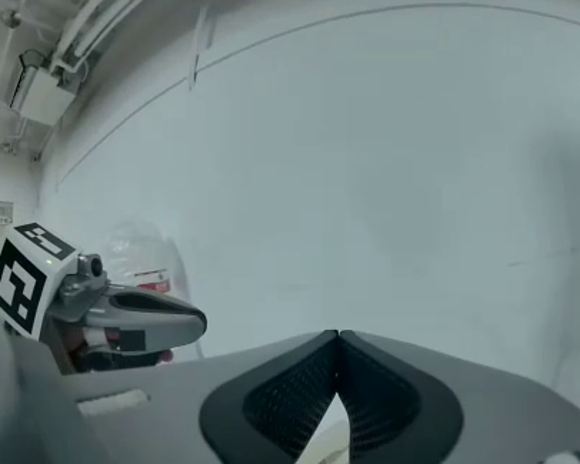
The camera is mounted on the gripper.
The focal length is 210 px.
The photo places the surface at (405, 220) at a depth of 58.7 cm.
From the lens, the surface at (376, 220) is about 62.5 cm away.
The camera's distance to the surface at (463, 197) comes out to 50.7 cm.
